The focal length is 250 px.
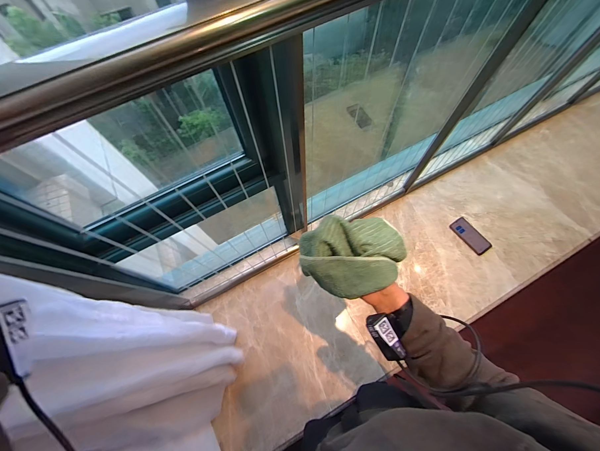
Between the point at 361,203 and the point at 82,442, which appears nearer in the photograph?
the point at 82,442

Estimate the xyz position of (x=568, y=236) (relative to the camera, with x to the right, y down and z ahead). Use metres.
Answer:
(1.115, 0.048, 1.048)

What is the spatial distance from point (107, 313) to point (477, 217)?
1292 mm

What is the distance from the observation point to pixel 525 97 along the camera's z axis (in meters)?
0.95

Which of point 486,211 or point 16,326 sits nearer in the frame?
point 16,326

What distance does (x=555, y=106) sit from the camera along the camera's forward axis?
1.17m

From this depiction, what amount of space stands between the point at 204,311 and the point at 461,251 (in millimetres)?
1059

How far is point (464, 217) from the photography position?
1.09 meters

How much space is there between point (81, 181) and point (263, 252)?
125.3 cm

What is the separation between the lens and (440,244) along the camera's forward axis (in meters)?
1.05

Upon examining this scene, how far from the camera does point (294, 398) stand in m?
0.85

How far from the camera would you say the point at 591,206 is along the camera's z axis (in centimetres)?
107.5

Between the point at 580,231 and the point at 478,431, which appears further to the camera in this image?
the point at 580,231

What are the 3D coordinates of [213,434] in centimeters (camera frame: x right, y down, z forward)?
(-27.7, 66.7, 80.3)

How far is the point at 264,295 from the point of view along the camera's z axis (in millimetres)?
988

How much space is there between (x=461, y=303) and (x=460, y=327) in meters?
0.09

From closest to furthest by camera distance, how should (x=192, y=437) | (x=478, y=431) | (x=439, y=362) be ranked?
(x=478, y=431), (x=439, y=362), (x=192, y=437)

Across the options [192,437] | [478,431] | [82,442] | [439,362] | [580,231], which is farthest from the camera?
[580,231]

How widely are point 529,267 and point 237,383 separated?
1.20 m

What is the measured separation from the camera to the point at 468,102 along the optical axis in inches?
26.57

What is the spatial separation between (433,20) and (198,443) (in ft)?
7.79

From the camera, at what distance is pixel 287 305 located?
3.187 ft

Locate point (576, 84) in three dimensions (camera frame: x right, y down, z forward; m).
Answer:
(1.259, -0.643, 1.146)
